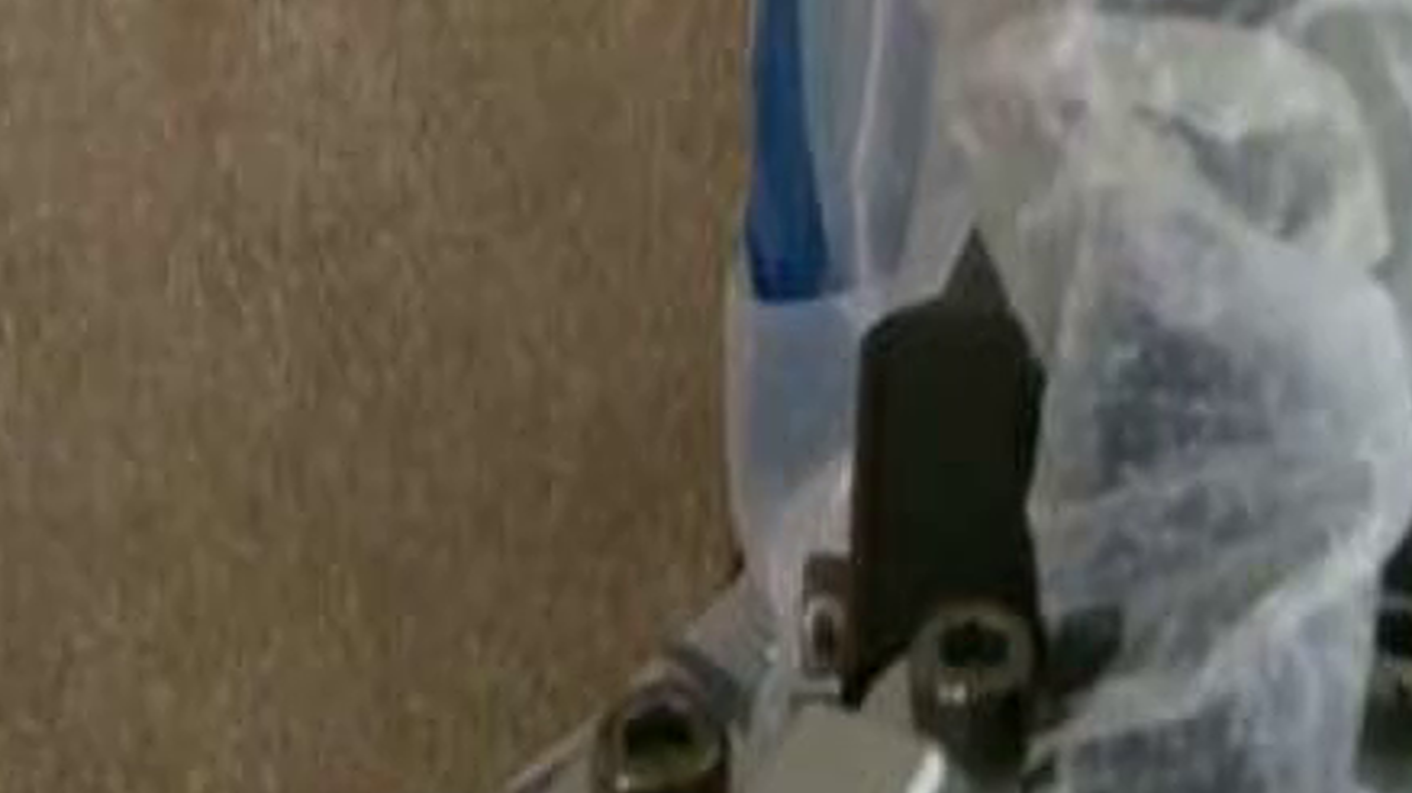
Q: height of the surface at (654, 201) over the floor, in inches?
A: 0.0
